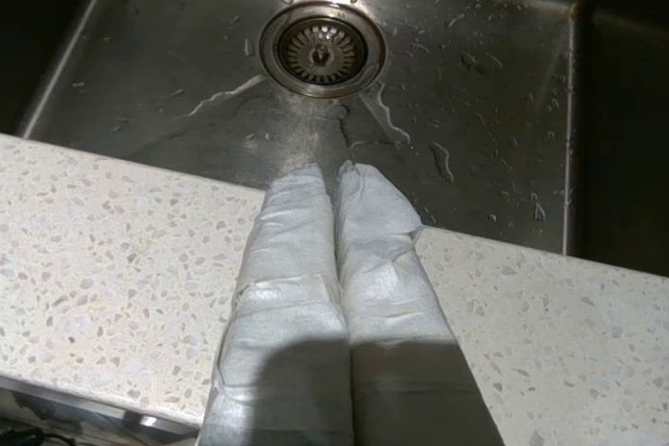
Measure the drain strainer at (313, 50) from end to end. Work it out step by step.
Actual span ≈ 12.2 cm
Edge pixels: (261, 50), (382, 50)
Span in pixels = 382 - 261 = 121 px
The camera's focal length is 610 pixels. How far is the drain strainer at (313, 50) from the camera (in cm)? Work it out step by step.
Distance from the camera = focal length * actual span / span in pixels = 610 * 12.2 / 121 = 61.5 cm
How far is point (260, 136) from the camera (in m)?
0.567
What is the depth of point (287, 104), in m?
0.582
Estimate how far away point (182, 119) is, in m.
0.576
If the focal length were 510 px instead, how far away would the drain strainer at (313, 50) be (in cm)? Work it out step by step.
Distance from the camera = focal length * actual span / span in pixels = 510 * 12.2 / 121 = 51.4 cm
